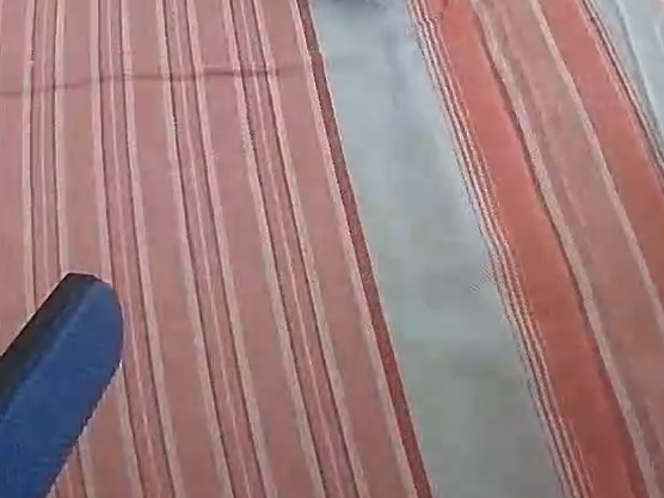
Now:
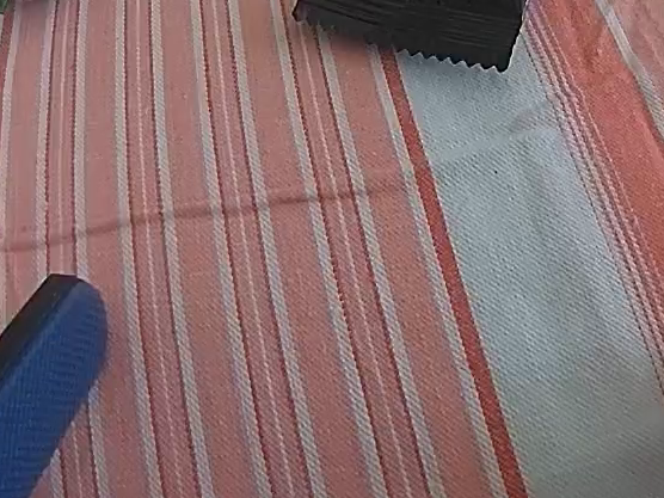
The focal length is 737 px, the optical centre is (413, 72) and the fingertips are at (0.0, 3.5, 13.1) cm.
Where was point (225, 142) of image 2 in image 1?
[173, 30]
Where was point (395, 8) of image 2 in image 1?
out of view
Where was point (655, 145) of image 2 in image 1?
[488, 65]
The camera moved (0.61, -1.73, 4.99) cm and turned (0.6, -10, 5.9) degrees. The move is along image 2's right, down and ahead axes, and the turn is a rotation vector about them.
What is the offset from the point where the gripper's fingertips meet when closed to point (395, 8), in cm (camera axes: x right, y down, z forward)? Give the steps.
Same point in image 1: out of view, so can't triangulate
Depth by eye ~ 13.7 cm
Right of the camera = (x - centre x) * depth / focal length = (395 - 413) * 13.7 / 737 = -0.3 cm
Down from the camera = (y - centre y) * depth / focal length = (8 - 72) * 13.7 / 737 = -1.2 cm
Offset = (right, down, depth) - fingertips = (-0.3, -1.2, 13.7) - (0.0, 3.5, 13.1) = (-0.3, -4.7, 0.6) cm
Between the fingers? no
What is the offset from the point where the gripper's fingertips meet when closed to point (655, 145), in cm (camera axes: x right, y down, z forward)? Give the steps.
Same point in image 1: (488, 65)
Lens distortion: small
Without the rotation = (488, 65) rotated by (-0.6, 10, -5.9) degrees = (621, 58)
Shift in y = 58 - 145 = -87 px
Pixels from centre = 58 - 72 = -14 px
Depth = (focal length * move down - pixels from centre * move ahead) / shift = (737 * (-1.73) - (-14) * 4.99) / (-87) = (-1275.01 - (-69.86)) / (-87) = -1205.15 / (-87) = 13.9 cm
Right of the camera = (x - centre x) * depth / focal length = (655 - 413) * 13.9 / 737 = 4.6 cm
Down from the camera = (y - centre y) * depth / focal length = (145 - 72) * 13.9 / 737 = 1.4 cm
Offset = (right, down, depth) - fingertips = (4.6, 1.4, 13.9) - (0.0, 3.5, 13.1) = (4.6, -2.1, 0.8) cm
Between the fingers? no
